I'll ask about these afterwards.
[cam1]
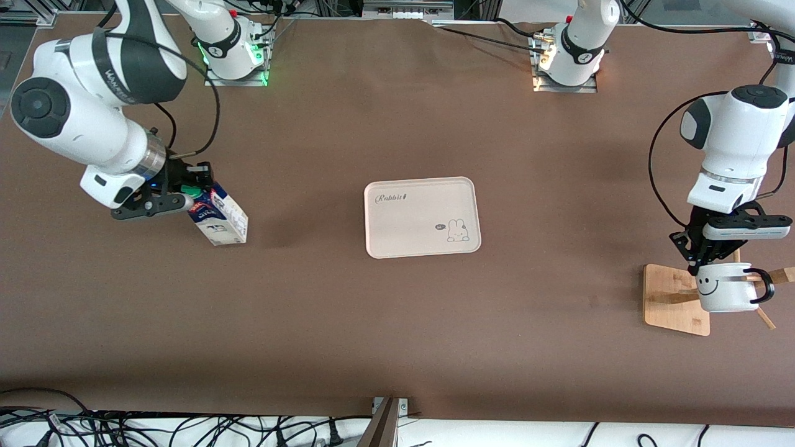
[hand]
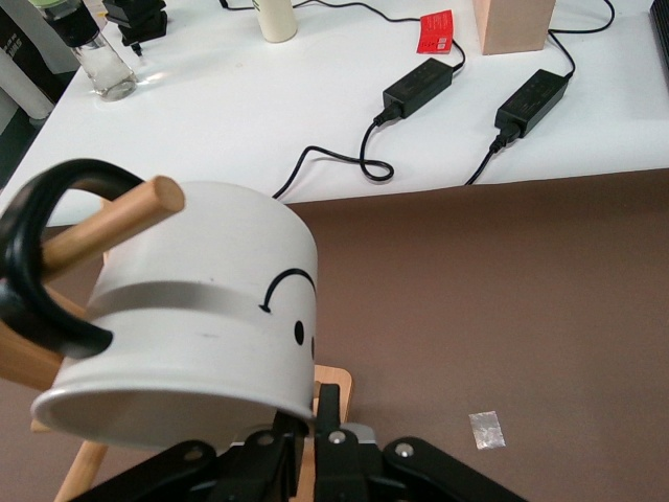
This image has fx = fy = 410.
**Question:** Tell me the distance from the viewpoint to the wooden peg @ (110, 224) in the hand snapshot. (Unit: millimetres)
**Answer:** Relative to the camera, the wooden peg @ (110, 224) in the hand snapshot sits at a depth of 99 mm.

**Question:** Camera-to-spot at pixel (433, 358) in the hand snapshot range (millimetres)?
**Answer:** Measured from the camera, the spot at pixel (433, 358) in the hand snapshot is 399 mm away.

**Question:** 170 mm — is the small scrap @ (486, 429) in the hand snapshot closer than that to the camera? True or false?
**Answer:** False

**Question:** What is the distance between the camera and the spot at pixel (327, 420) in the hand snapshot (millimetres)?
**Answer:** Judging by eye, the spot at pixel (327, 420) in the hand snapshot is 131 mm from the camera.

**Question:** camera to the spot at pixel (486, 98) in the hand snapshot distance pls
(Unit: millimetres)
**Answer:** The spot at pixel (486, 98) in the hand snapshot has a depth from the camera of 596 mm.

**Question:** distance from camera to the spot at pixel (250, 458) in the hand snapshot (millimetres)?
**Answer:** Judging by eye, the spot at pixel (250, 458) in the hand snapshot is 108 mm from the camera.

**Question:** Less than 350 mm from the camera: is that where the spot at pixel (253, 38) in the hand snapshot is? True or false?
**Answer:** False

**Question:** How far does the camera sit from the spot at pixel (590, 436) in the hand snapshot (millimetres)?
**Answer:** Relative to the camera, the spot at pixel (590, 436) in the hand snapshot sits at a depth of 342 mm.

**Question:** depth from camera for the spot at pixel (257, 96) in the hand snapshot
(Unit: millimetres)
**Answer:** The distance from the camera to the spot at pixel (257, 96) in the hand snapshot is 679 mm.

